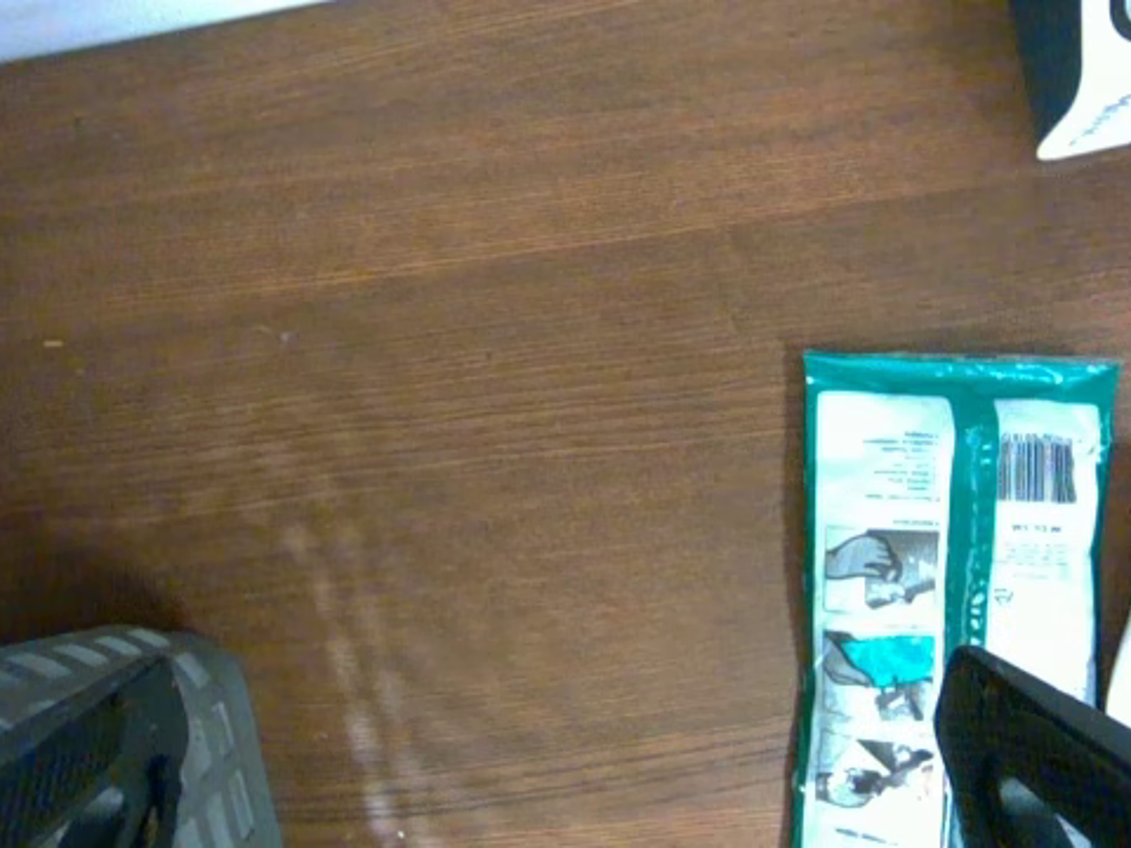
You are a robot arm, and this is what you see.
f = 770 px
Answer: to be horizontally centred in the photo, the barcode moves left.
camera-frame move from the green packet at column 957, row 444 to the barcode at column 1037, row 462: 3.6 cm right, 0.9 cm down and 0.2 cm back
